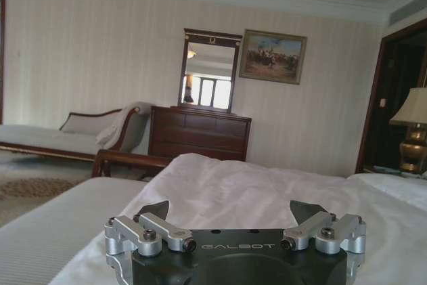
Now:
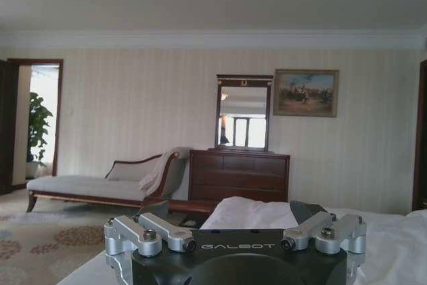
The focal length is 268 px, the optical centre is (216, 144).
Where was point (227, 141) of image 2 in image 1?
[191, 100]
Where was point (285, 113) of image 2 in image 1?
[250, 76]
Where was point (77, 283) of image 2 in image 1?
[22, 229]
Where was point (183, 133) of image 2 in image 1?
[146, 88]
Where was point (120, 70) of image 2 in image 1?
[76, 11]
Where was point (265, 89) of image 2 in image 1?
[233, 49]
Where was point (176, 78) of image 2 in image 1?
[141, 27]
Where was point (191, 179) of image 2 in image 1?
[152, 135]
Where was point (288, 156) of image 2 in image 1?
[250, 119]
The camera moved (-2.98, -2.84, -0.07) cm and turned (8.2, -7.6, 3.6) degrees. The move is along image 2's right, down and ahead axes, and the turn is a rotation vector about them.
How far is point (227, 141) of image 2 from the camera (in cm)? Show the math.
Match in image 1: (191, 100)
Lens distortion: small
With the camera's turn undone = (191, 100) rotated by (-8.2, 7.6, -3.6) degrees = (225, 139)
Parallax in x = 225 − 227 = -2 px, too small to triangulate
Estimated depth ≈ 358.9 cm
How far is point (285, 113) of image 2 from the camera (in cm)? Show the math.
Match in image 1: (250, 76)
Lens distortion: small
With the camera's turn undone = (250, 76) rotated by (-8.2, 7.6, -3.6) degrees = (282, 111)
Parallax in x = 282 − 285 = -3 px, too small to triangulate
Estimated depth ≈ 350.4 cm
